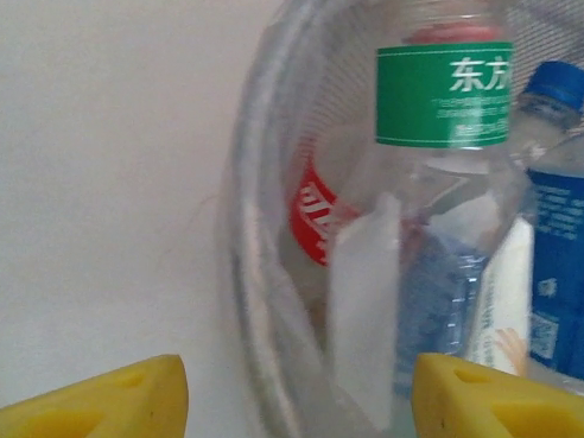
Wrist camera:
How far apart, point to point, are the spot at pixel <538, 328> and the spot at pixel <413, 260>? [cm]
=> It's about 6.2 cm.
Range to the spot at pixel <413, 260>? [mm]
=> 144 mm.
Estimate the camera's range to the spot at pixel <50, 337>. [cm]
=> It's about 33.7 cm away.
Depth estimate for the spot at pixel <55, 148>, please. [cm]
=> I'd estimate 38.6 cm.
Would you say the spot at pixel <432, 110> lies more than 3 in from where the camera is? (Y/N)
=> Y
